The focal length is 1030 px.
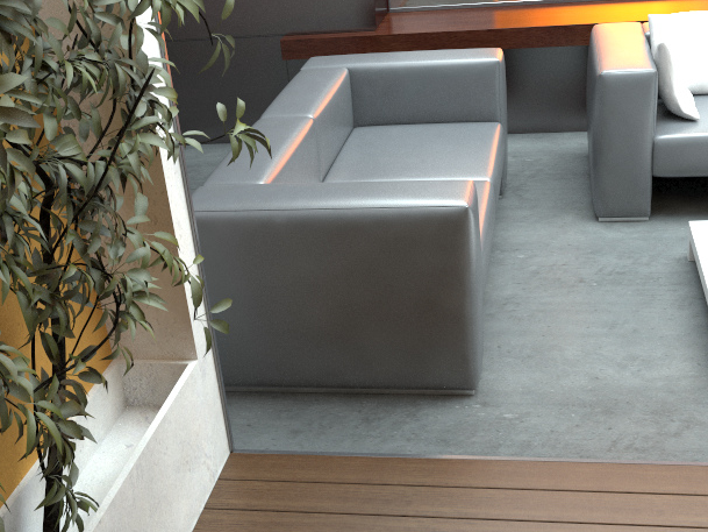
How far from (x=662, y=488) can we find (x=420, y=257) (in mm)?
947

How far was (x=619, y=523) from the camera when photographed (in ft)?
8.68

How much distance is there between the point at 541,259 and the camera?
13.8ft

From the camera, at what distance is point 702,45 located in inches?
182

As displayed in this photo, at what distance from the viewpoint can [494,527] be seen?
8.77 feet

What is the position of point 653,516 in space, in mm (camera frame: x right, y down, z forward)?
(781, 651, 2658)

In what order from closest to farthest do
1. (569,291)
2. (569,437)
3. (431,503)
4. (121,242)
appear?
1. (121,242)
2. (431,503)
3. (569,437)
4. (569,291)

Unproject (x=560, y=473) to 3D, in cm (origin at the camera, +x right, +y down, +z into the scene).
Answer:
(58, 58, 286)

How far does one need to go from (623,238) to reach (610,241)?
0.06 metres

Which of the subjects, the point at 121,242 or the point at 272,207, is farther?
the point at 272,207

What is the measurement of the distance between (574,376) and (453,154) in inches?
50.1

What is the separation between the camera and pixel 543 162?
17.2ft

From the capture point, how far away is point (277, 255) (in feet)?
10.4

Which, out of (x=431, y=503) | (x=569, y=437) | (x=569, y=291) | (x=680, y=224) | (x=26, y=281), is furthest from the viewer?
(x=680, y=224)

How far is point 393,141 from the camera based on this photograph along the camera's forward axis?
177 inches

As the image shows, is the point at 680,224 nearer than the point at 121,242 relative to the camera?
No

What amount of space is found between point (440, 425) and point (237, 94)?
3.24m

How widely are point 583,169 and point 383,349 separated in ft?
7.41

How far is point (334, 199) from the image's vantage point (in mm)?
3130

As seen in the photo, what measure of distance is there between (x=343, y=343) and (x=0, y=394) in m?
1.65

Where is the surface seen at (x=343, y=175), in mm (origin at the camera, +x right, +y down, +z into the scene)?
(-42, -364, 4179)

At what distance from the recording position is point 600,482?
9.21 feet

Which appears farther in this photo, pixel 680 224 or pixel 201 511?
pixel 680 224
